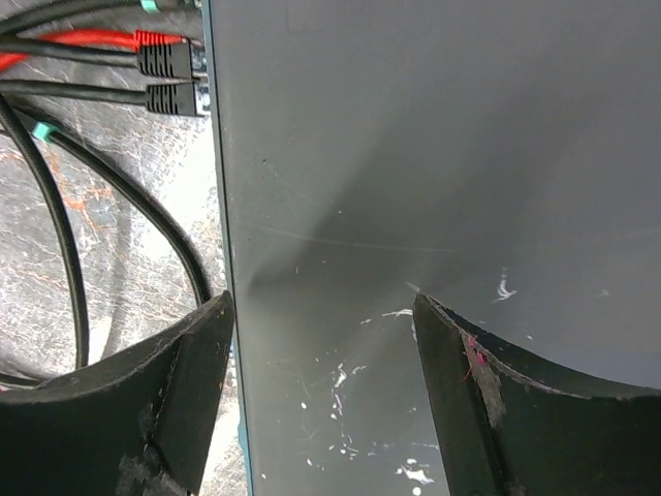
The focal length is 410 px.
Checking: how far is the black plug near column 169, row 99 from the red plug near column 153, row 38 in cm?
2.7 centimetres
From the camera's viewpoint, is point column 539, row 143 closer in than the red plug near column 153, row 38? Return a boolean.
true
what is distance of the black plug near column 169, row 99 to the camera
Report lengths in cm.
18.4 centimetres
